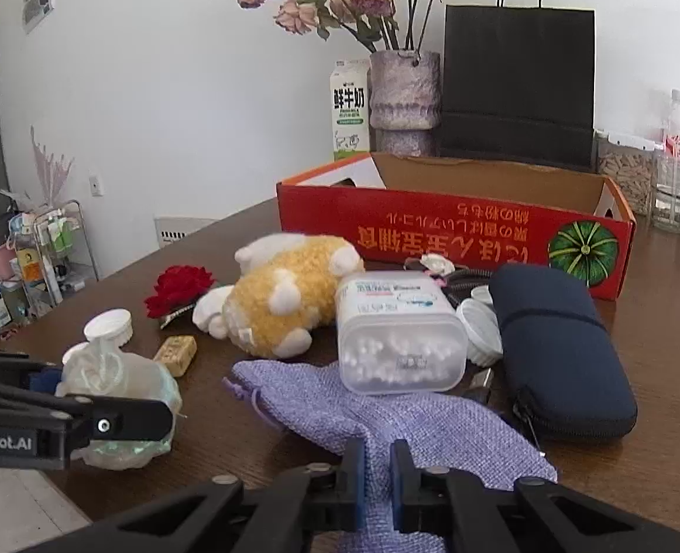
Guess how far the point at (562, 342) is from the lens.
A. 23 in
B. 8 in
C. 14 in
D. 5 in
B
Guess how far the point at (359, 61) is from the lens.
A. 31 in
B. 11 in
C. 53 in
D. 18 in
A
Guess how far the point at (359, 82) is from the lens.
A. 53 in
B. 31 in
B
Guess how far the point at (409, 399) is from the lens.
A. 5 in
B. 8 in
B
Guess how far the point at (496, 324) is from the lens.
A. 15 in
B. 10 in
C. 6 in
B
